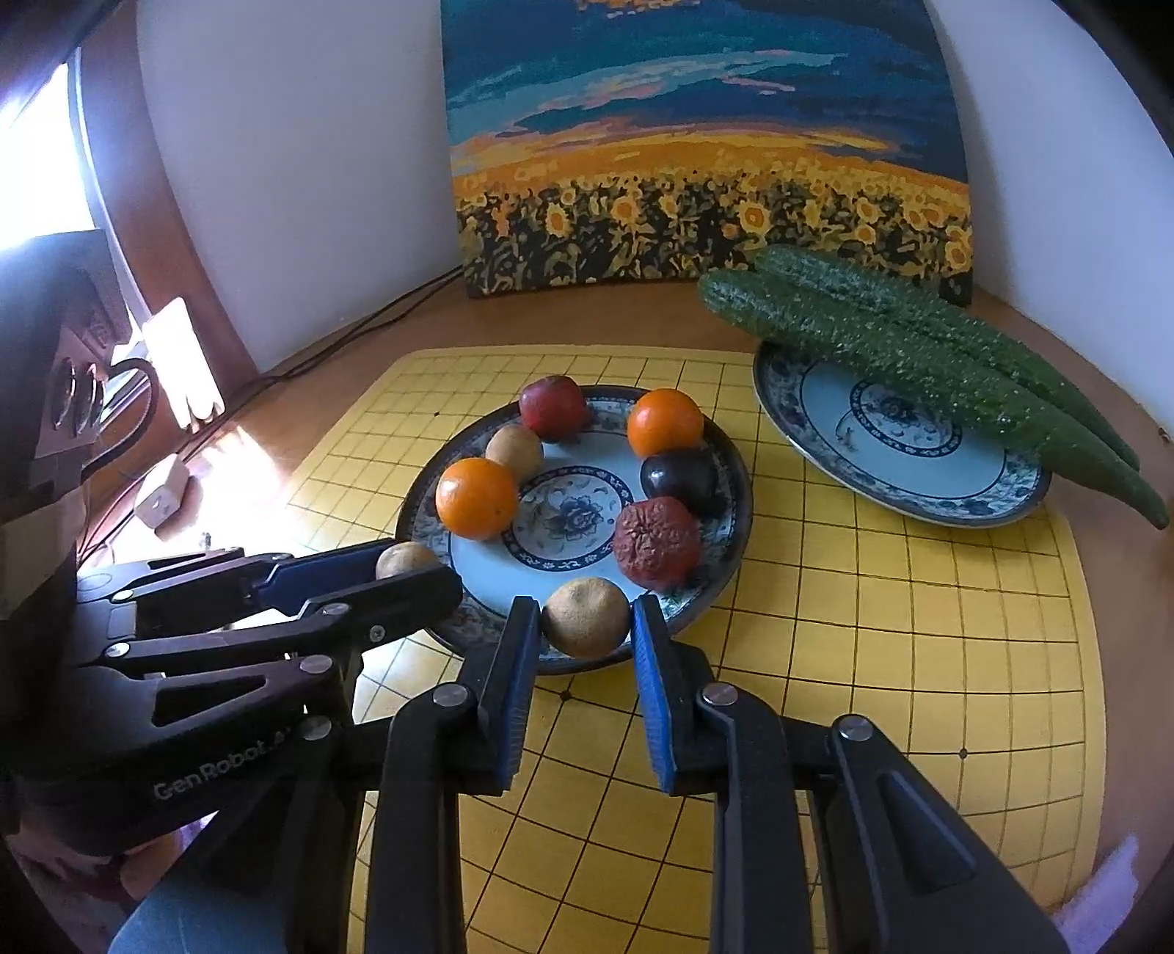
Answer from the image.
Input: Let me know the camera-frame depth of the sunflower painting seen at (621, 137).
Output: 11.7in
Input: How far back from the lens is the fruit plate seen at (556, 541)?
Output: 7.1in
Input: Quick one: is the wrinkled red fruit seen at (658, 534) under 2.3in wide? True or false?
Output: True
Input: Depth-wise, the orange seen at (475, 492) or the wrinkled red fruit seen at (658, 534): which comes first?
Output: The wrinkled red fruit
